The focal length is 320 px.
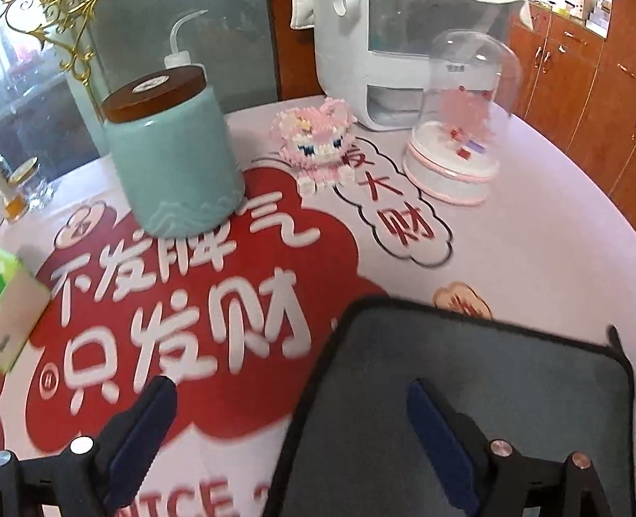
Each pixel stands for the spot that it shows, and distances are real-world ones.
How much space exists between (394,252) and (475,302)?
0.265 feet

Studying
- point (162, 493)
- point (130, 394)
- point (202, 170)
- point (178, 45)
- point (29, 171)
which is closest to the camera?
point (162, 493)

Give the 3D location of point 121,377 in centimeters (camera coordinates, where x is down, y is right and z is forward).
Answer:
(8.6, -14.6, 19.3)

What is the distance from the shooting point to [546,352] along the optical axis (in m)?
0.20

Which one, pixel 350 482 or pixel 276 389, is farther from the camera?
pixel 276 389

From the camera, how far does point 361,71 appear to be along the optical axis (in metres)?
0.32

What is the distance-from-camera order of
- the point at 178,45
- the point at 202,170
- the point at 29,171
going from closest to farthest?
1. the point at 202,170
2. the point at 29,171
3. the point at 178,45

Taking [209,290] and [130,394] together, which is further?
[209,290]

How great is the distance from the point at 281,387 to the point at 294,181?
0.695ft

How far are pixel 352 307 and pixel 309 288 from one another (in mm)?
39

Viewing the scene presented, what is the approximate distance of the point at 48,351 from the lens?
20.1cm

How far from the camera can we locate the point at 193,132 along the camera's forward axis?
215 millimetres

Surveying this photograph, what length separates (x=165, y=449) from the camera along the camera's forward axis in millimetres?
163

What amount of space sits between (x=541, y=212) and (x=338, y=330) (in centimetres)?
29.5

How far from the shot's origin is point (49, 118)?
0.35 m

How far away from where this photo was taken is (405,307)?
223 mm

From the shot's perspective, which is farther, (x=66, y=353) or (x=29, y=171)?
(x=29, y=171)

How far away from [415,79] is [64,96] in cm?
52.2

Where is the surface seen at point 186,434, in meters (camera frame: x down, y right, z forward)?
(0.113, -0.084, 0.171)

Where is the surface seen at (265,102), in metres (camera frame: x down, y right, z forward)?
(-0.277, -0.085, 0.511)

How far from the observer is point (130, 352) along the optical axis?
0.21m

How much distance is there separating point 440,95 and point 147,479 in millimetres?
386

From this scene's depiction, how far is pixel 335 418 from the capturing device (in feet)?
0.57
